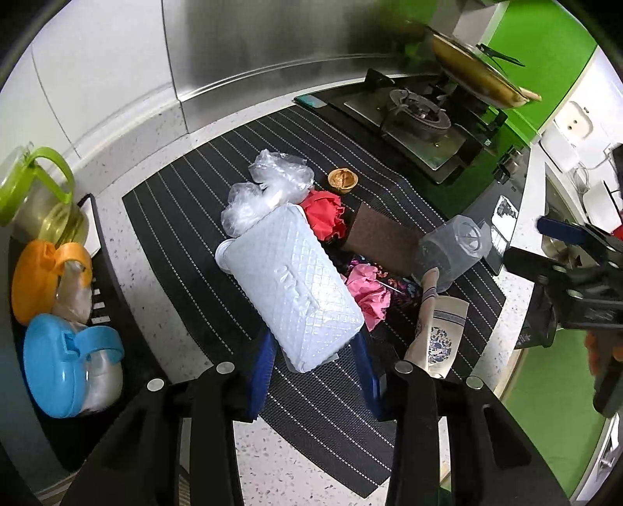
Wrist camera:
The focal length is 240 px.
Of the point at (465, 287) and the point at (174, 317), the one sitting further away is the point at (465, 287).
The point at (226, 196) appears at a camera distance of 24.5 centimetres.
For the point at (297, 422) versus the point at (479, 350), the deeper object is the point at (479, 350).
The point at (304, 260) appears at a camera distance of 9.5 centimetres.
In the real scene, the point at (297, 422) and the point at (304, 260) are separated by 15.7 centimetres, point to point.
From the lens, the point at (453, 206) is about 28.6 centimetres away.
